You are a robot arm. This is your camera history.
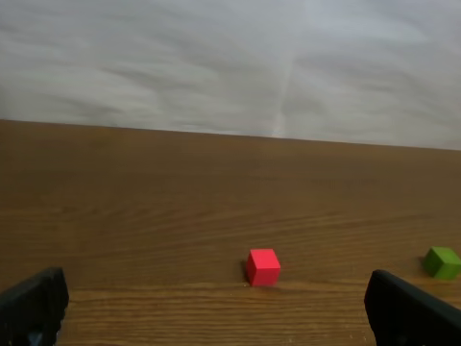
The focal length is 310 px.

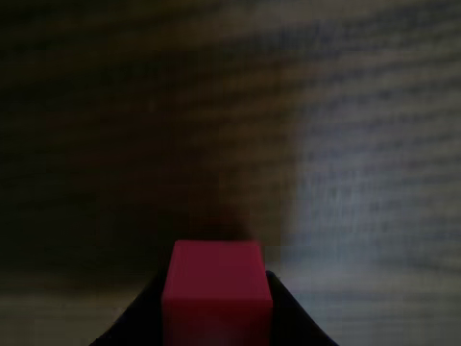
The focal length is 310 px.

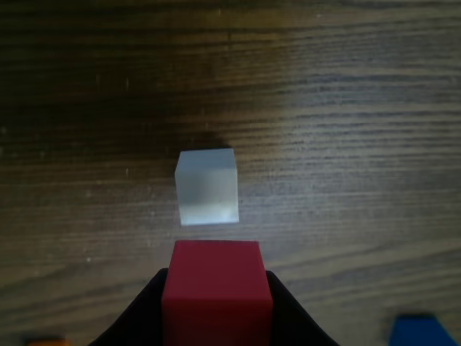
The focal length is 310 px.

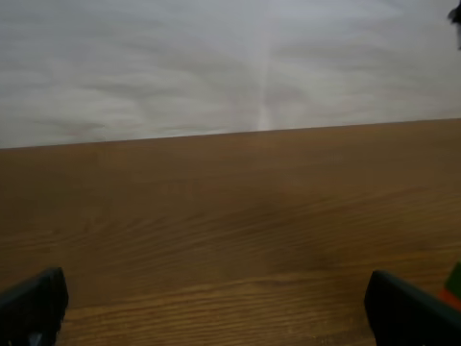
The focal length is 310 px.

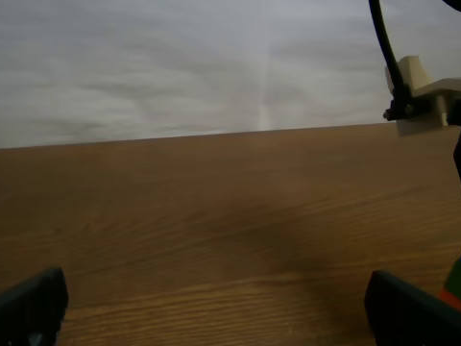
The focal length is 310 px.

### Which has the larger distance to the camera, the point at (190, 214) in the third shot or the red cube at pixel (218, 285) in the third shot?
The point at (190, 214) in the third shot

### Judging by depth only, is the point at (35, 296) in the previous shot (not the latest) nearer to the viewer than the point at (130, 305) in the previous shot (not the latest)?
Yes

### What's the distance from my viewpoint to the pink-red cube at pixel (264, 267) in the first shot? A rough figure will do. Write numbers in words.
Thirty-one centimetres

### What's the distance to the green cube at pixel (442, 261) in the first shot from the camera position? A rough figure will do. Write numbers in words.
Thirty-seven centimetres

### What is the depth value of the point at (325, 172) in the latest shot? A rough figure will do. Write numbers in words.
Fifty-four centimetres

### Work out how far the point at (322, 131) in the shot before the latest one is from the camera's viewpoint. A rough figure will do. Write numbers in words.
Seventy centimetres

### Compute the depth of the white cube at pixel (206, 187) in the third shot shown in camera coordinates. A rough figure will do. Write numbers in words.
Thirteen centimetres

